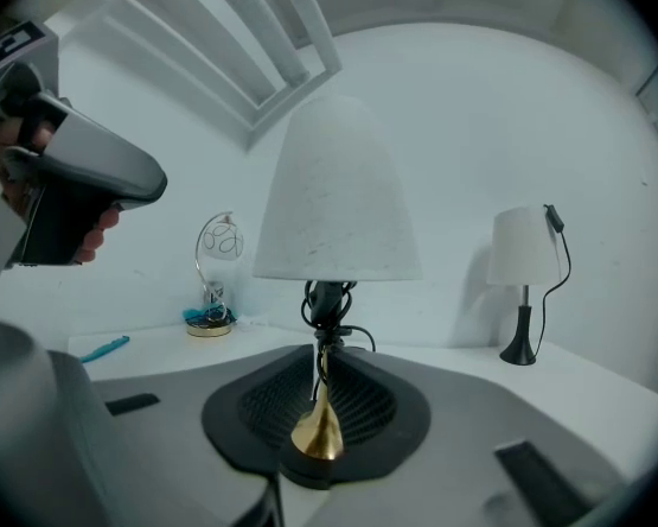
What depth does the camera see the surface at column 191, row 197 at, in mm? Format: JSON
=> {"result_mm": 560}
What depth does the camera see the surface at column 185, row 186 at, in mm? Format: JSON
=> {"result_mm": 532}
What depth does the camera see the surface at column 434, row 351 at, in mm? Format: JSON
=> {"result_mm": 450}
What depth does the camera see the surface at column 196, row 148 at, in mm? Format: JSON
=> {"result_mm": 549}
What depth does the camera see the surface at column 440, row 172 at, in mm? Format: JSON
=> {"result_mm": 496}
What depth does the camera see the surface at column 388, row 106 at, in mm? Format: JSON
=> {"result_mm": 565}
